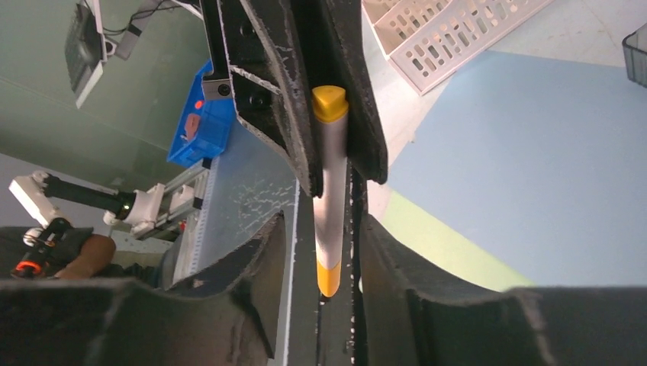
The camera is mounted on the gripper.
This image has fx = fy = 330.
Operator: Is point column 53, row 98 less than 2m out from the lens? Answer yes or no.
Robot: yes
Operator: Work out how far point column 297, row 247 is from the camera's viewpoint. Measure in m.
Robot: 0.537m
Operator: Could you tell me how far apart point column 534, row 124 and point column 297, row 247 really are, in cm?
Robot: 36.9cm
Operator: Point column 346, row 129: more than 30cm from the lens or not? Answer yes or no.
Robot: no
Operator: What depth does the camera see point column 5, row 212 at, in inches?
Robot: 57.0in
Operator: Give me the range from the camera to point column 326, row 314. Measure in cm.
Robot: 44.5cm
